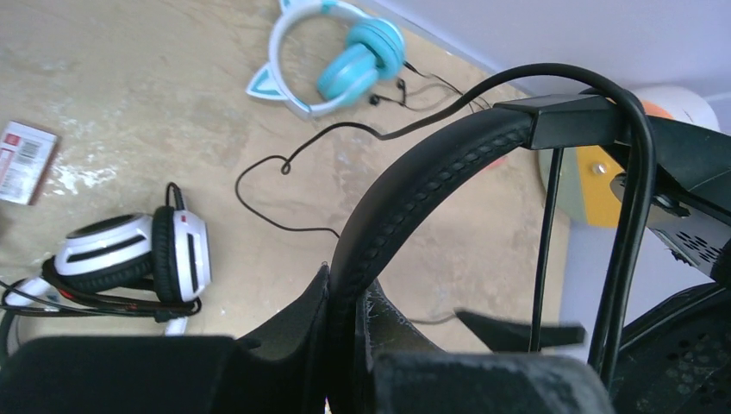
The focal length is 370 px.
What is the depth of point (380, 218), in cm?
9.5
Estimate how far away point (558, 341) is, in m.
0.36
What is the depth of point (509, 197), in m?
0.73
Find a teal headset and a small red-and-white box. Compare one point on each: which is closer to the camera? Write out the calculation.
Teal headset: pixel (369, 64), depth: about 48.9 cm
Small red-and-white box: pixel (26, 142), depth: about 36.3 cm
Compare the depths: 36.3 < 48.9
Answer: small red-and-white box
